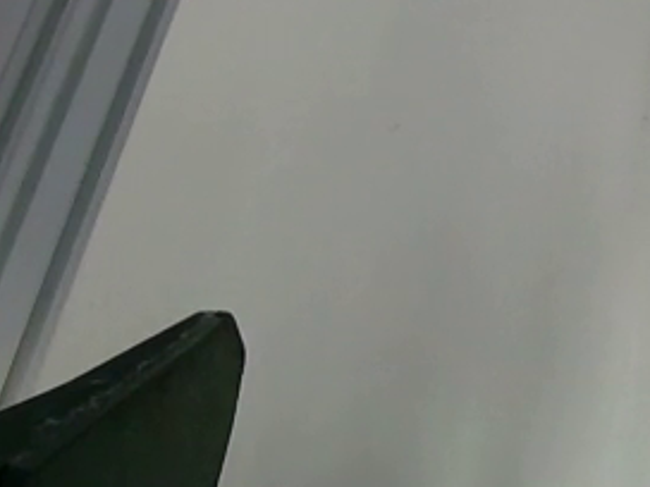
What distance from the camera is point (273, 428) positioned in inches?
18.58

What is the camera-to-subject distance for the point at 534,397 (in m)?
0.46

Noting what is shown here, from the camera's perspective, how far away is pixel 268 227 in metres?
0.50

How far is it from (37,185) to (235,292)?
0.13 metres

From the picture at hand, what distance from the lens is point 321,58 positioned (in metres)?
0.52

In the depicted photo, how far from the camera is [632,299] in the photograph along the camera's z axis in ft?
1.54

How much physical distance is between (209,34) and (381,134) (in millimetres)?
113

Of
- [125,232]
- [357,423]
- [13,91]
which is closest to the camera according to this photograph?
[357,423]

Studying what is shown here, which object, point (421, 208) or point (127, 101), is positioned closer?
point (421, 208)

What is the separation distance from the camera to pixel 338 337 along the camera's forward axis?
0.48 metres

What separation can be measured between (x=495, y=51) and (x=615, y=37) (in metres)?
0.07

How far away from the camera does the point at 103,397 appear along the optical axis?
0.11 m

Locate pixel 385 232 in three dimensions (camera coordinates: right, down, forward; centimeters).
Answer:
(3.3, -0.6, 49.3)

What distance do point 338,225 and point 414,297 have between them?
5.6 cm

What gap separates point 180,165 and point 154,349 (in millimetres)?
392

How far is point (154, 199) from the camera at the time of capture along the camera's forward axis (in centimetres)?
51.1

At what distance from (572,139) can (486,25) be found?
8.4cm

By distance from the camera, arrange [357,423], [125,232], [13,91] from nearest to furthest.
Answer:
1. [357,423]
2. [125,232]
3. [13,91]

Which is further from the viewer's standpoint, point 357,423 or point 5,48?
point 5,48

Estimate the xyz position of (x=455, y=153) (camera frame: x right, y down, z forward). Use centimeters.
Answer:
(7.1, -4.8, 50.1)

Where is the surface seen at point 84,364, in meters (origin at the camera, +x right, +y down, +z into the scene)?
(-0.116, 0.059, 0.492)

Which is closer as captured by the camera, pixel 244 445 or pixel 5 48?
pixel 244 445

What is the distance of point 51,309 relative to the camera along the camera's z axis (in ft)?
1.67
